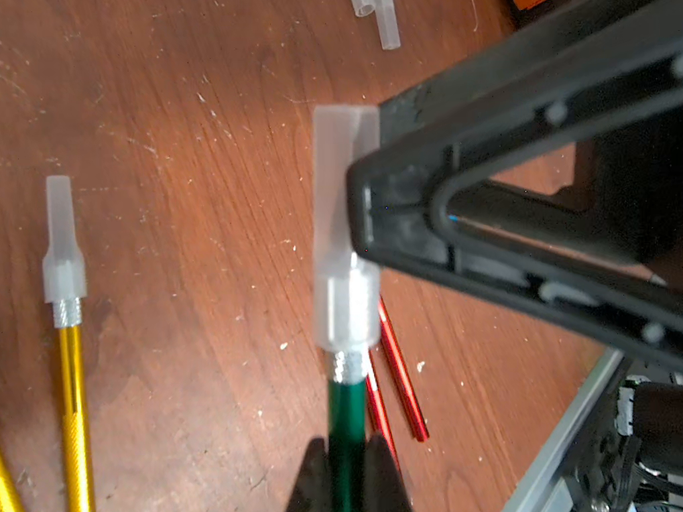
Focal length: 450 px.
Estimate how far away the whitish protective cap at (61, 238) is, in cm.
14.8
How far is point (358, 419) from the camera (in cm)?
8.5
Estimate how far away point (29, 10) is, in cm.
16.8
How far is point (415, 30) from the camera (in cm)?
30.2
